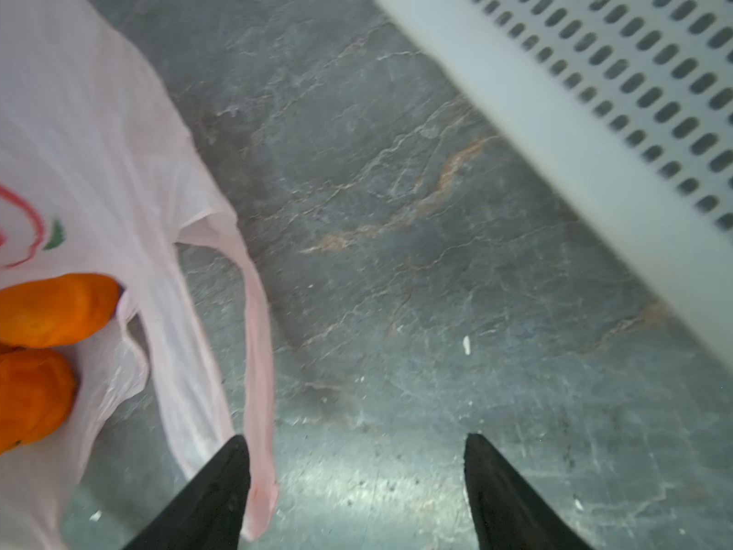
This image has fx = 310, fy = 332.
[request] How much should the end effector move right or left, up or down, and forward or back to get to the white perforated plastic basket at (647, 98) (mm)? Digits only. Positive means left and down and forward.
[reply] [-132, -92, 99]
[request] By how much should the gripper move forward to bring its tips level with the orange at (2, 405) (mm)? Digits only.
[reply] 93
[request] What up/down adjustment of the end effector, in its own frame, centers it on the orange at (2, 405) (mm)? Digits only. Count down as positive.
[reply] 90
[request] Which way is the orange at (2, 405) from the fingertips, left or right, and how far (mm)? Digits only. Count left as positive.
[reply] 258
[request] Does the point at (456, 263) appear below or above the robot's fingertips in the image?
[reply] above
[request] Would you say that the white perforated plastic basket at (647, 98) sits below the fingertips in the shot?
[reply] no
